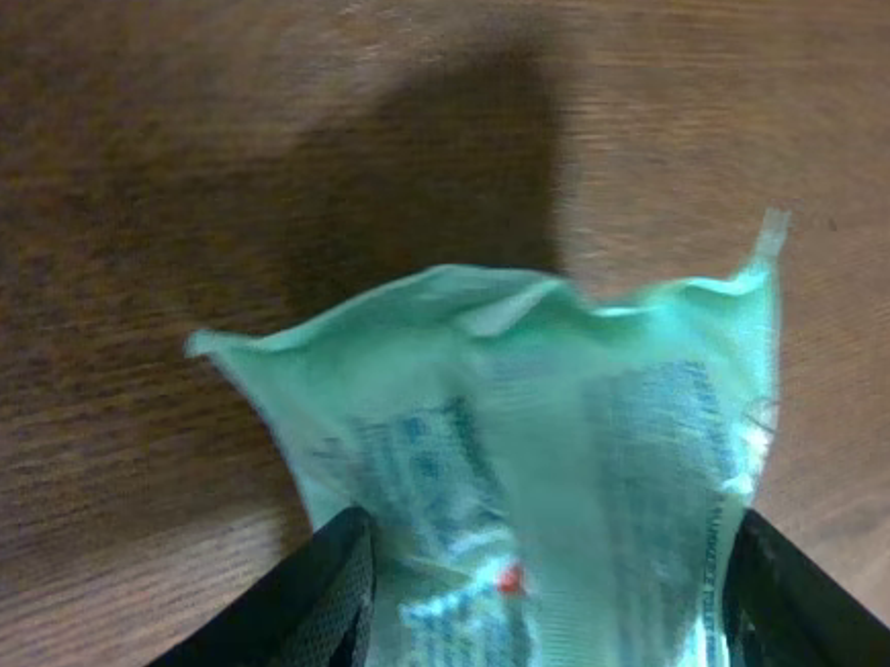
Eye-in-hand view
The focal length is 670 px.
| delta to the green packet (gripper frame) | right 0.001 m, then up 0.018 m, then forward 0.004 m |
